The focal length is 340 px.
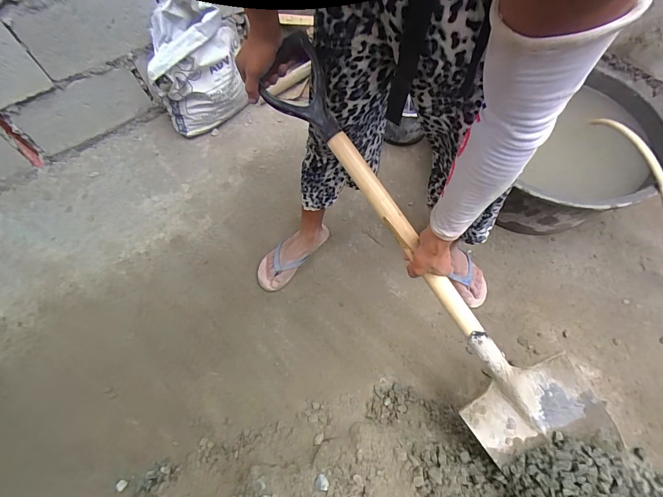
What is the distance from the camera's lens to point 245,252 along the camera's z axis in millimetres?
1108

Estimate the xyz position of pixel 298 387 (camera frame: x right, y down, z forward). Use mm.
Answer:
(-85, 363, 899)

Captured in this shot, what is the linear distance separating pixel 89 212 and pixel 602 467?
1.556 meters

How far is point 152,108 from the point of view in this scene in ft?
4.584

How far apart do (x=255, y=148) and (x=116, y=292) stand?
2.257ft

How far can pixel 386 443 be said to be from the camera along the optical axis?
0.754 m

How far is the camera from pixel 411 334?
3.147 ft

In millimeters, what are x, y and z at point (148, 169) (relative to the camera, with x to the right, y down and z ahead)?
(-700, -302, 1313)

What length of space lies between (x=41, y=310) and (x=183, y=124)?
77.6 cm

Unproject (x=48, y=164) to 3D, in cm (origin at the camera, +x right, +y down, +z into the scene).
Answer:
(-106.7, -31.7, 129.7)

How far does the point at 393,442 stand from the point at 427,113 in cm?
68.6

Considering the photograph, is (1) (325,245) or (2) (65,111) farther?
(2) (65,111)

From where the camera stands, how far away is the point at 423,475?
0.699 metres

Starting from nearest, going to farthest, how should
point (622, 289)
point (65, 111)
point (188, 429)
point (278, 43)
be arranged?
point (278, 43) < point (188, 429) < point (622, 289) < point (65, 111)

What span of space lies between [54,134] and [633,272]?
2006 millimetres

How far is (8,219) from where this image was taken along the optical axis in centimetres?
122.2

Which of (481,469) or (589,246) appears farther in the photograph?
(589,246)

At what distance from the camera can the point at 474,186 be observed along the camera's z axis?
1.363 feet

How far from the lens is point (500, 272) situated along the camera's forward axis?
105.8 cm

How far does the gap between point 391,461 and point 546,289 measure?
0.685 meters

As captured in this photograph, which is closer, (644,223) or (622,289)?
(622,289)

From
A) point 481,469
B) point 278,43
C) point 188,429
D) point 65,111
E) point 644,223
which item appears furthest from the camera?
point 65,111

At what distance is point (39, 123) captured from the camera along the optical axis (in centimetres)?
120.7
